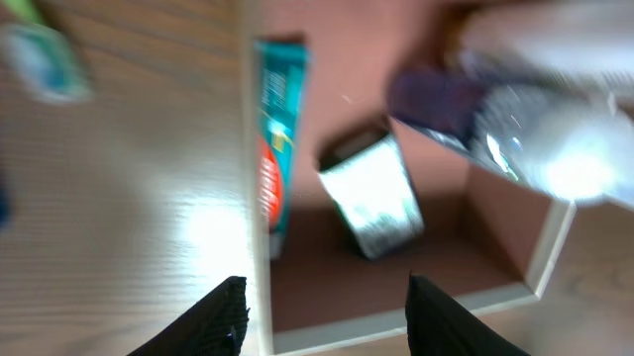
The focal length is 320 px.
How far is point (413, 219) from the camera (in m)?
0.245
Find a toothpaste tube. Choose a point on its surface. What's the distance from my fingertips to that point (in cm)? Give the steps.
Where the fingertips would meet: pixel (316, 292), depth: about 9.5 cm
Toothpaste tube: pixel (282, 57), depth: about 19.7 cm
Forward = object depth - fingertip depth = 19.7 - 9.5 = 10.2 cm
Right of the fingertips: about -2.2 cm
Down from the fingertips: about -10.8 cm
Total distance = sqrt(forward^2 + right^2 + down^2) = sqrt(10.2^2 + (-2.2)^2 + (-10.8)^2) = 15.0 cm
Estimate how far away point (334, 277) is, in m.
0.235
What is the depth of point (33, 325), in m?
0.223
